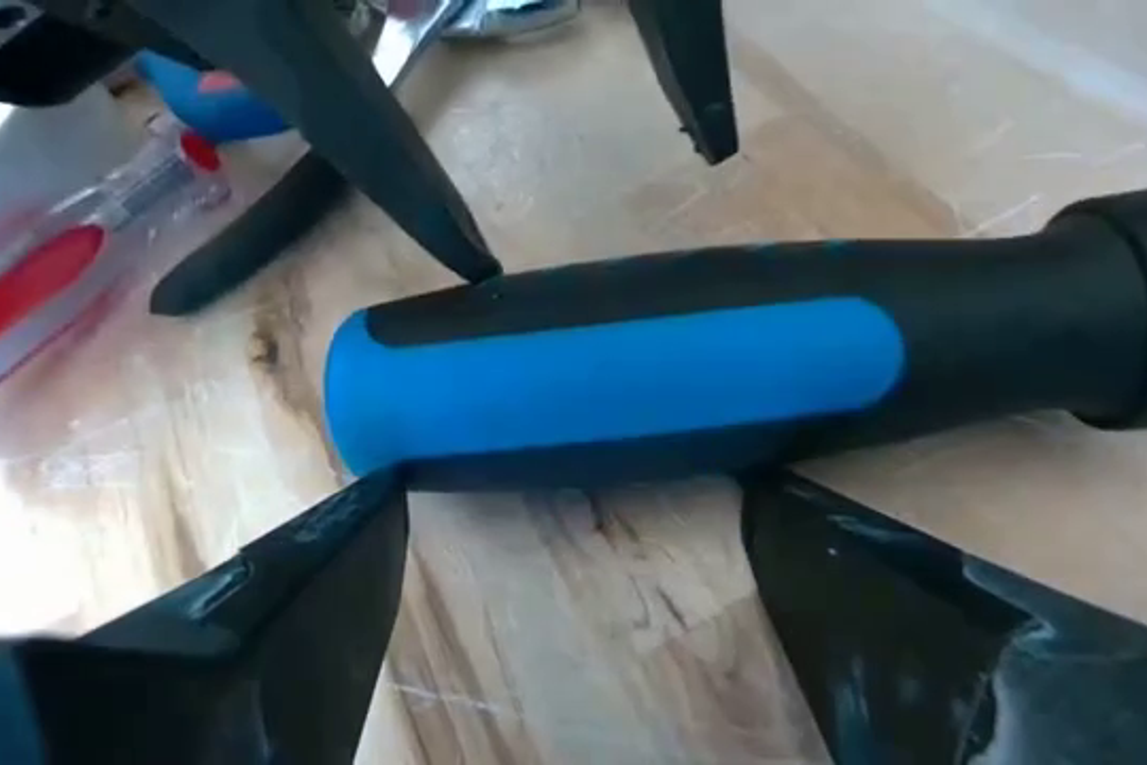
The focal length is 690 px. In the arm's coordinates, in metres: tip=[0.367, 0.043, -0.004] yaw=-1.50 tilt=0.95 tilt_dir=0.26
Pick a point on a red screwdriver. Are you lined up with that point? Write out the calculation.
Red screwdriver: pixel (1, 319)
Going straight down, the gripper lands at: (580, 499)
Error right in the image ≈ -0.120 m
Error up in the image ≈ 0.047 m
Image right, in the arm's axes = (cos(yaw), sin(yaw)) = (cos(-1.50), sin(-1.50)) = (0.071, -0.997)
Image up, in the arm's axes = (-sin(yaw), cos(yaw)) = (0.997, 0.071)
Move = error right × image right + error up × image up = -0.120 × (0.071, -0.997) + 0.047 × (0.997, 0.071) = (0.038, 0.123) m
Target = tip + move = (0.367, 0.043) + (0.038, 0.123) = (0.405, 0.166) m
Length of the move = √(0.038² + 0.123²) = 0.129 m
Lined up (within 0.02 m)? 0.129 ≥ 0.02, so no
